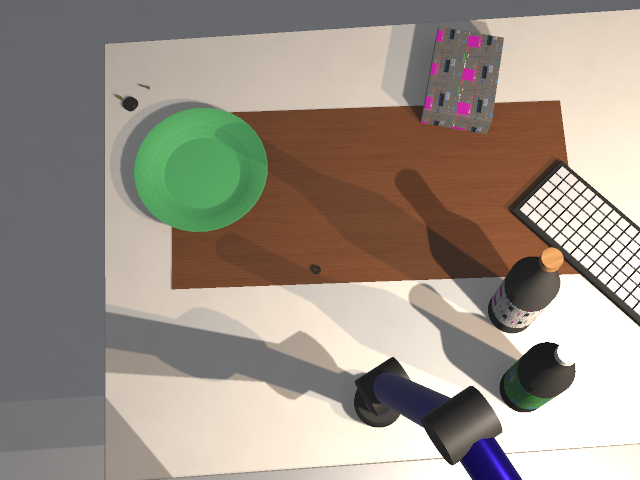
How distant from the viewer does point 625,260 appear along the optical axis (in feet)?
5.191

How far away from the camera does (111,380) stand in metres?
1.538

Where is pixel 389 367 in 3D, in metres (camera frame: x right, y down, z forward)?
(0.099, 0.181, 1.350)

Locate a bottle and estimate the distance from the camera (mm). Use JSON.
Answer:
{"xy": [539, 376], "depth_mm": 1325}

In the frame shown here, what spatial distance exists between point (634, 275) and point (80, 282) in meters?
1.329

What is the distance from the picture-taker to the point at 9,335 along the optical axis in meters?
2.270

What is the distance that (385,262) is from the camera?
1597mm

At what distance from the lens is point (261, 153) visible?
1636mm

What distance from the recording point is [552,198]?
1614 mm

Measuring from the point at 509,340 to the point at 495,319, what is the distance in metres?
0.048

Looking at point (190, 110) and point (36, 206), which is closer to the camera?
point (190, 110)

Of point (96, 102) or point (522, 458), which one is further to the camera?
point (96, 102)

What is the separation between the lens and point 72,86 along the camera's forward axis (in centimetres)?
247.4

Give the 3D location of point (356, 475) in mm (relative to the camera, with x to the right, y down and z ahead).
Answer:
(83, 538, 2166)

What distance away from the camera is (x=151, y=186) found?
1.627m

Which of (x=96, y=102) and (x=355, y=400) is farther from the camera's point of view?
(x=96, y=102)

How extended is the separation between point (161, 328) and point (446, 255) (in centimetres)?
49.1

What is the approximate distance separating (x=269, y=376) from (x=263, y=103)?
48.9cm
